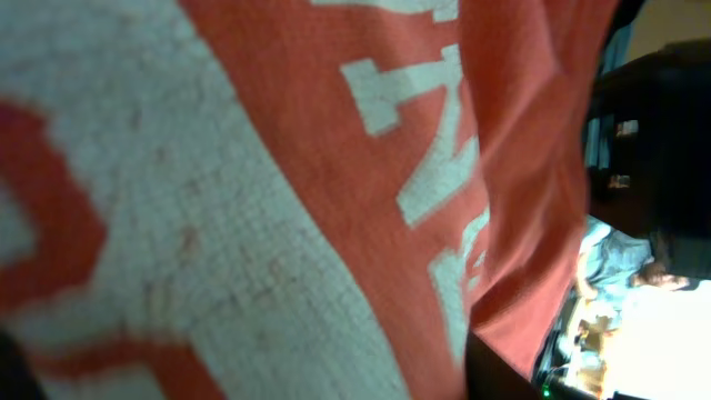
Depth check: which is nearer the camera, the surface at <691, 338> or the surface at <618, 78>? surface at <618, 78>
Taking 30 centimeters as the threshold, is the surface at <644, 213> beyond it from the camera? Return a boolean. False
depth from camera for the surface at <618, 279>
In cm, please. 228.2
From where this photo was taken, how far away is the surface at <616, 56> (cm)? 40.4
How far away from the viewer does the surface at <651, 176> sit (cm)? 13.2
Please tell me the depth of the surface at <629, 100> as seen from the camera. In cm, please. 13.4
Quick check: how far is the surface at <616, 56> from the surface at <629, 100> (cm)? 35.5
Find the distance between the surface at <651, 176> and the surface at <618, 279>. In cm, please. 270.7
